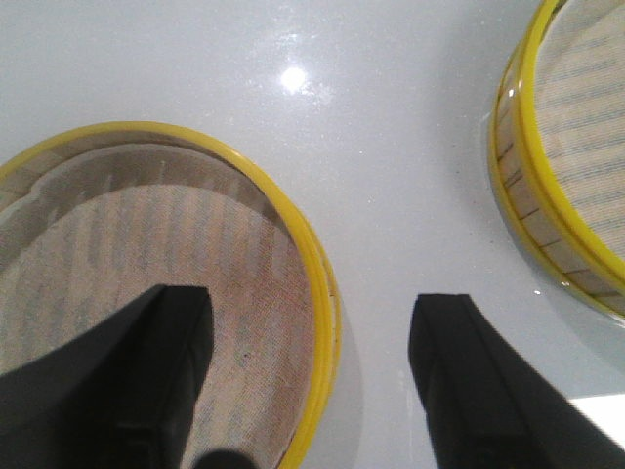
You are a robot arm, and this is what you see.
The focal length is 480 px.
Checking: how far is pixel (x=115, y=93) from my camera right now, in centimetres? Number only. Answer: 33.4
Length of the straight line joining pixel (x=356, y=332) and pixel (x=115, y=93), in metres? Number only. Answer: 0.229
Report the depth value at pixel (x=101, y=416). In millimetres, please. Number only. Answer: 76
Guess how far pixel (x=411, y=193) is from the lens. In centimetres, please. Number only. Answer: 29.3
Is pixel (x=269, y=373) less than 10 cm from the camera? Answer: No
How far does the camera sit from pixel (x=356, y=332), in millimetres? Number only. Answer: 282
